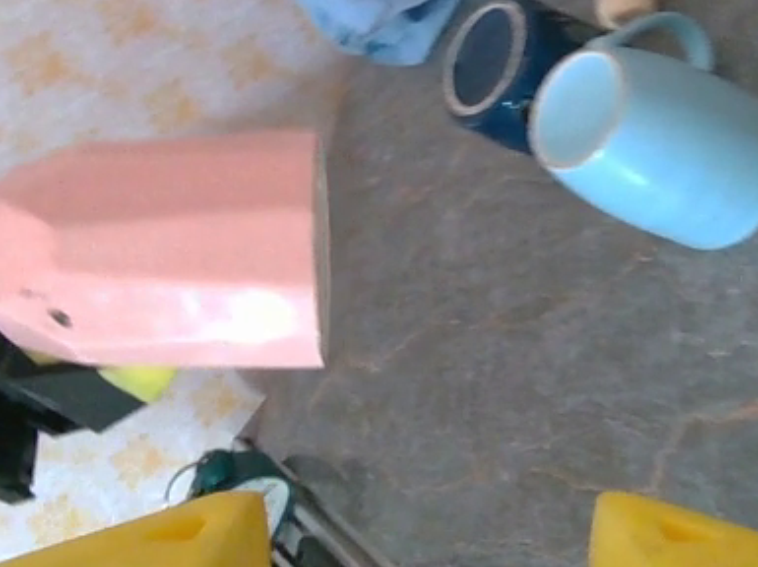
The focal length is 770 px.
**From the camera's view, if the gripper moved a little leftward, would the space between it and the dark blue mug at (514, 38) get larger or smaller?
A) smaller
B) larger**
B

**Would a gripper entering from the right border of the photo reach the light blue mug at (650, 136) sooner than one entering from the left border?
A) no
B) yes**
B

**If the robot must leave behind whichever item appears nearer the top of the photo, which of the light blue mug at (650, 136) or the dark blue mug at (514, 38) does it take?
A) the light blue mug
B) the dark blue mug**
A

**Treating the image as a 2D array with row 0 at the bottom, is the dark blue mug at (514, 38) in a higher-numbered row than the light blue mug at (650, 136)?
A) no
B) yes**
B

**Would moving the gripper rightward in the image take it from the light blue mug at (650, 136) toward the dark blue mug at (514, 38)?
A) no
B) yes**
A

